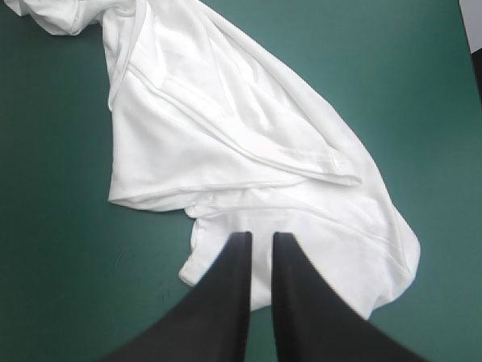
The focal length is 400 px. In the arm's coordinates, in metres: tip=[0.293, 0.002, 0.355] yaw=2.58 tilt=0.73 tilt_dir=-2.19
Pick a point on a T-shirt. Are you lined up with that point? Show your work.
T-shirt: pixel (226, 126)
Spot straight below the gripper: (240, 293)
Error right in the image ~ -0.020 m
Error up in the image ~ 0.162 m
Image right, in the arm's axes = (cos(yaw), sin(yaw)) = (cos(2.58), sin(2.58)) = (-0.846, 0.533)
Image up, in the arm's axes = (-sin(yaw), cos(yaw)) = (-0.533, -0.846)
Move = error right * image right + error up * image up = -0.020 * (-0.846, 0.533) + 0.162 * (-0.533, -0.846) = (-0.069, -0.148) m
Goal = tip + move = (0.293, 0.002) + (-0.069, -0.148) = (0.224, -0.146) m
Distance to move = sqrt((-0.069)**2 + (-0.148)**2) = 0.163 m
Lined up (within 0.02 m)? 0.163 >= 0.02, so no
